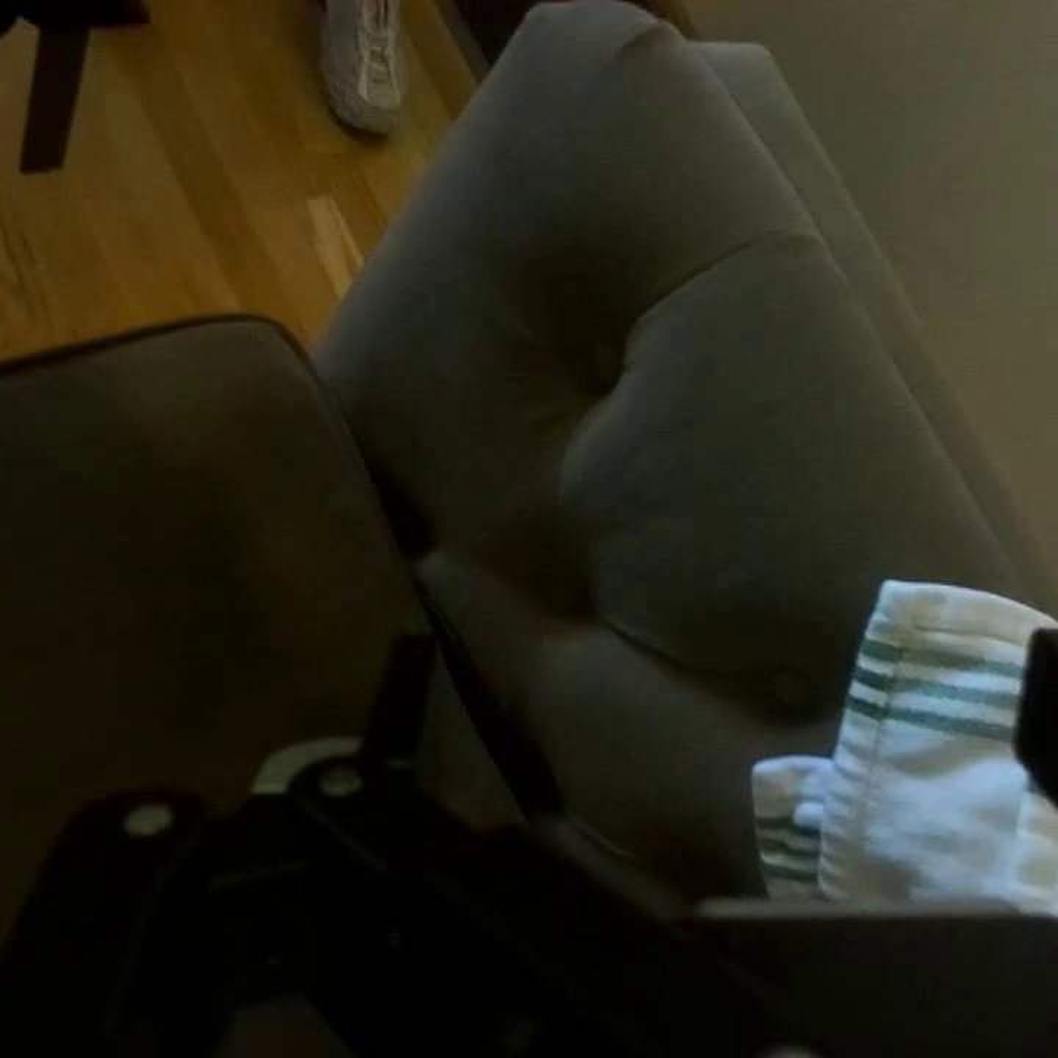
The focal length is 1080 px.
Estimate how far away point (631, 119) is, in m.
0.442
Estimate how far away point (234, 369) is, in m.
0.595
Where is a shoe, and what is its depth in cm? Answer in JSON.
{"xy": [362, 56], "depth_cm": 135.6}
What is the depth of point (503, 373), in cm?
51.6
